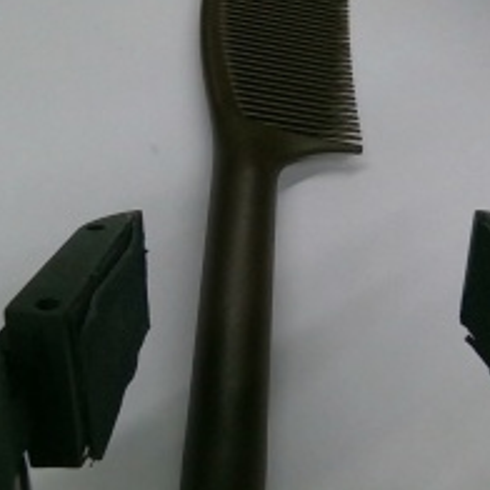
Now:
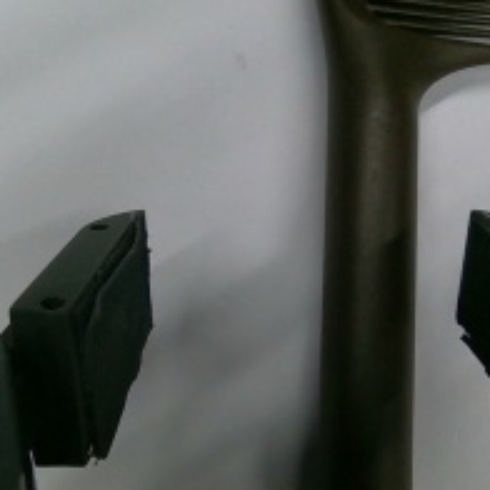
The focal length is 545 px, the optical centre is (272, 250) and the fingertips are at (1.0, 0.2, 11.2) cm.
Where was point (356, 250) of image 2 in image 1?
[226, 278]
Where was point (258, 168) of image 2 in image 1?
[160, 224]
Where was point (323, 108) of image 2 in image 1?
[214, 185]
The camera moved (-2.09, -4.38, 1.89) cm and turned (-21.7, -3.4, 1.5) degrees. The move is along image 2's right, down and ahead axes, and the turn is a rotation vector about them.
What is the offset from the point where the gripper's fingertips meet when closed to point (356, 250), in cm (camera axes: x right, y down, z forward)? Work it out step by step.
Match in image 1: (226, 278)
Lens distortion: small
Without the rotation = (226, 278) rotated by (21.7, 3.4, -1.5) degrees = (255, 66)
Disparity in y = 66 - 250 = -184 px
Pixels from centre = 66 - 250 = -184 px
Depth = (focal length * move down - pixels from centre * move ahead) / disparity = (545 * (-4.38) - (-184) * 1.89) / (-184) = (-2387.1 - (-347.76)) / (-184) = -2039.34 / (-184) = 11.1 cm
Right of the camera = (x - centre x) * depth / focal length = (356 - 272) * 11.1 / 545 = 1.7 cm
Down from the camera = (y - centre y) * depth / focal length = (250 - 250) * 11.1 / 545 = 0.0 cm
From the fingertips = (right, down, depth) - fingertips = (1.7, 0.0, 11.1) - (1.0, 0.2, 11.2) = (0.7, -0.2, -0.1) cm
Would the fingertips close on that exact spot? yes
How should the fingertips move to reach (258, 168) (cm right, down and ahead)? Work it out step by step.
Match in image 1: (160, 224)
Lens distortion: small
Without the rotation = (160, 224) rotated by (21.7, 3.4, -1.5) degrees = (181, 7)
Disparity in y = 7 - 168 = -161 px
Pixels from centre = 7 - 250 = -243 px
Depth = (focal length * move down - pixels from centre * move ahead) / disparity = (545 * (-4.38) - (-243) * 1.89) / (-161) = (-2387.1 - (-459.27)) / (-161) = -1927.83 / (-161) = 12.0 cm
Right of the camera = (x - centre x) * depth / focal length = (258 - 272) * 12.0 / 545 = -0.3 cm
Down from the camera = (y - centre y) * depth / focal length = (168 - 250) * 12.0 / 545 = -1.8 cm
From the fingertips = (right, down, depth) - fingertips = (-0.3, -1.8, 12.0) - (1.0, 0.2, 11.2) = (-1.3, -2.0, 0.8) cm
Would the fingertips close on that exact spot? maybe
